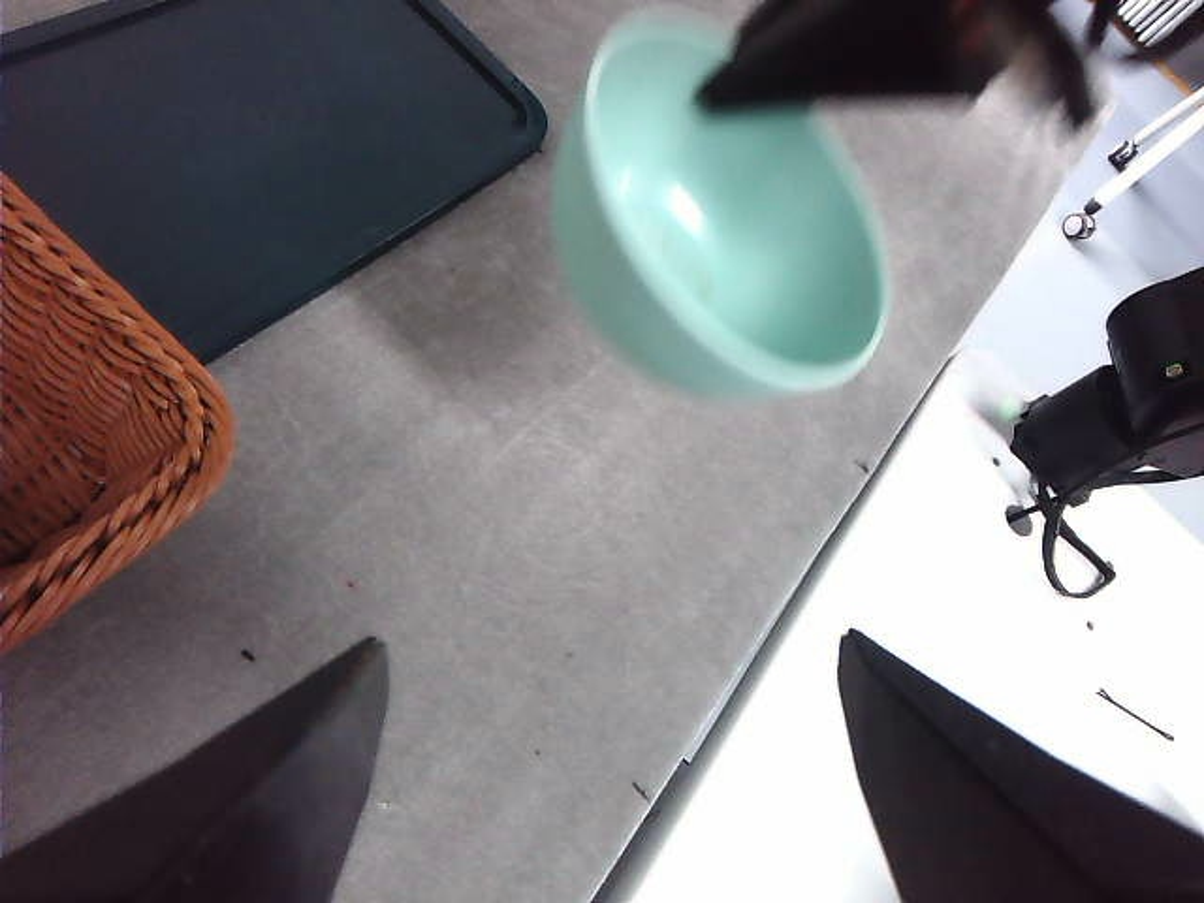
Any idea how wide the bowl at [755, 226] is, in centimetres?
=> 12.4 centimetres.
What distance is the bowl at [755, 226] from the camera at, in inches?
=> 13.7 inches.
